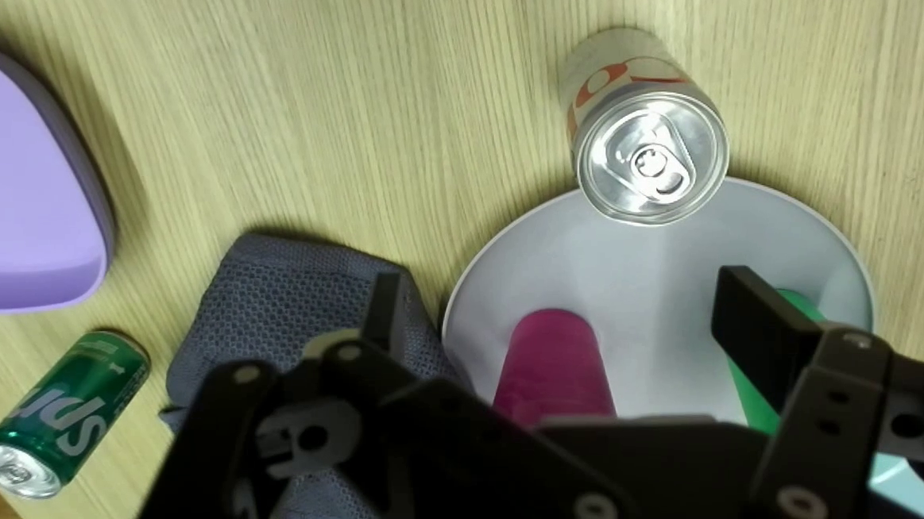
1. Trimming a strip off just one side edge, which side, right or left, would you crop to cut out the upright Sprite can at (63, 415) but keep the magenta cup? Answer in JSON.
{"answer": "left"}
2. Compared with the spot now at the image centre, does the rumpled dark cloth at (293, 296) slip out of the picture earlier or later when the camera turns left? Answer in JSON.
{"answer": "later"}
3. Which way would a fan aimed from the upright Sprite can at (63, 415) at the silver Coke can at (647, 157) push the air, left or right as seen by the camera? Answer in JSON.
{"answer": "right"}
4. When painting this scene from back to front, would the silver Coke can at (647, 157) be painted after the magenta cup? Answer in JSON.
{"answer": "yes"}
